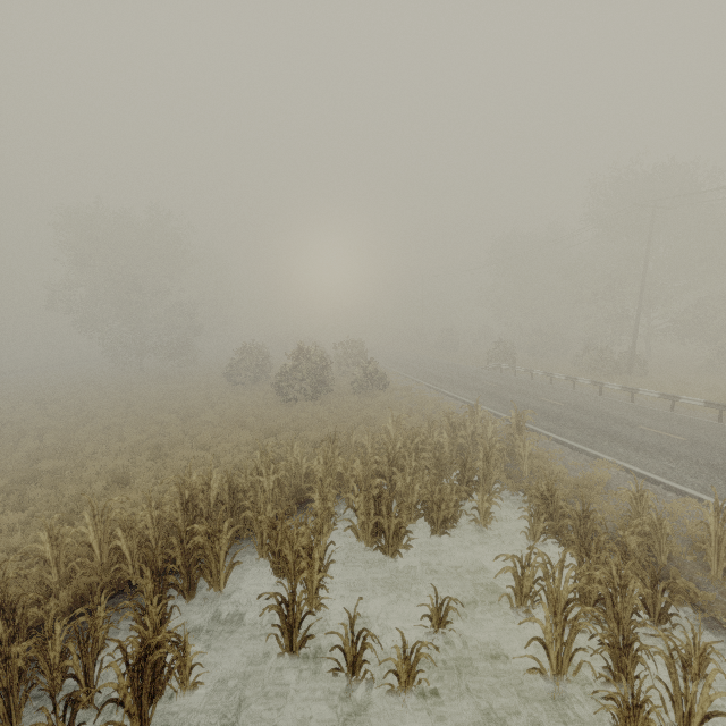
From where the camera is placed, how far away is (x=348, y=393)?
24.3m

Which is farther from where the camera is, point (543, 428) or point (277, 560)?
point (543, 428)

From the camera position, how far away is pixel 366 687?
18.9 ft

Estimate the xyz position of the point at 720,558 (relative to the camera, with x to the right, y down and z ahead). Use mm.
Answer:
(6659, 3641, 6754)

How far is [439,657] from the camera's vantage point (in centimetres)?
626

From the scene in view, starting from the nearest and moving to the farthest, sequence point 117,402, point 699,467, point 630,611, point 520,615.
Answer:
point 630,611 → point 520,615 → point 699,467 → point 117,402

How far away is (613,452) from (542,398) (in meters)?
7.94

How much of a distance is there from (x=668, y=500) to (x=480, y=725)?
793 centimetres

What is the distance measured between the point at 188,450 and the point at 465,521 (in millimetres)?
10871

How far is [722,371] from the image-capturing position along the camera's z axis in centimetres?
2569

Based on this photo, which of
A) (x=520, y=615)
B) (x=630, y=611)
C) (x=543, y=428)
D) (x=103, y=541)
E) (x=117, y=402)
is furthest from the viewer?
(x=117, y=402)

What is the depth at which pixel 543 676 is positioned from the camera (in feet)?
17.8

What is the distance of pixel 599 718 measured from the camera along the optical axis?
5289 mm

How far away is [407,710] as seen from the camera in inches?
213

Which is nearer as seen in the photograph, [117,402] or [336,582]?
[336,582]

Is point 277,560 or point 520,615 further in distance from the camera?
point 277,560

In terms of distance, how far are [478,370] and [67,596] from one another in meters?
30.1

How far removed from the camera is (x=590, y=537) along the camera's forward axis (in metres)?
7.75

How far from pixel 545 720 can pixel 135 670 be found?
228 inches

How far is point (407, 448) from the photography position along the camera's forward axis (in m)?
11.2

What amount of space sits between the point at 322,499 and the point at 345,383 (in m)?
20.1
